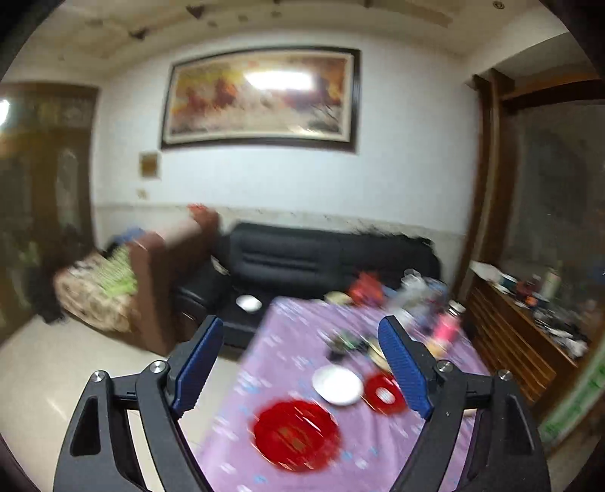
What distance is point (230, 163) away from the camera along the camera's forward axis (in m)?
1.941

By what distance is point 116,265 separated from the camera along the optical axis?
189.3 cm

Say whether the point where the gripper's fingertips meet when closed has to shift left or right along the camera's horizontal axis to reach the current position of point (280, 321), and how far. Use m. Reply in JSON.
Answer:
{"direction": "left", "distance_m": 0.087}

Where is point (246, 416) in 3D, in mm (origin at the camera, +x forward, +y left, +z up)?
(471, 139, -406)

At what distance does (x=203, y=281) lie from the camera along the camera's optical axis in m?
1.676

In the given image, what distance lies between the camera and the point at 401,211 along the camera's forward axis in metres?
1.900

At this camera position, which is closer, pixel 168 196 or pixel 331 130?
pixel 331 130

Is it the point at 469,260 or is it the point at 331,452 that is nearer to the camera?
the point at 331,452

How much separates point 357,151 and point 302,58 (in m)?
1.049

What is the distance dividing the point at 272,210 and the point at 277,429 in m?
1.789

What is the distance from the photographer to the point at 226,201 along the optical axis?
2.045 meters

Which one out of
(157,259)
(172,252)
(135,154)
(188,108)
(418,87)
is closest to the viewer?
(157,259)

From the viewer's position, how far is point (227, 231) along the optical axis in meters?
2.099

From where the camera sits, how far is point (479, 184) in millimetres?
1496

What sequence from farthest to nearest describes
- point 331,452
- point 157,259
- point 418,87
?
point 418,87
point 157,259
point 331,452

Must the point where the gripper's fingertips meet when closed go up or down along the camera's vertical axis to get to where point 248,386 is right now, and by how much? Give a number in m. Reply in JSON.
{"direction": "down", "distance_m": 0.339}

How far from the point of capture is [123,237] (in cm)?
224.3

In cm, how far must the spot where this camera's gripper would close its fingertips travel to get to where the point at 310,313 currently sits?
89.4

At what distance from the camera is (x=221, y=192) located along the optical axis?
2.028 metres

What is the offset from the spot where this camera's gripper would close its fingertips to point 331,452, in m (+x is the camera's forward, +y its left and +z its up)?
(0.258, -0.068, -0.420)

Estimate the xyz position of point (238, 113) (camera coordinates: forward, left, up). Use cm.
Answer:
(179.5, 57.7, 128.7)

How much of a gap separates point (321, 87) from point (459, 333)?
2070mm

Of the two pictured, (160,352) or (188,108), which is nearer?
(160,352)

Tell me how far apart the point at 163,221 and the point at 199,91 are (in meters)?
1.421

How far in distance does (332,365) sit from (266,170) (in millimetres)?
1704

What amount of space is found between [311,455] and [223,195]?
207.2 centimetres

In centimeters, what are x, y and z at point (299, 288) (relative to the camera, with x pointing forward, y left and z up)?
(179.1, 1.4, -26.2)
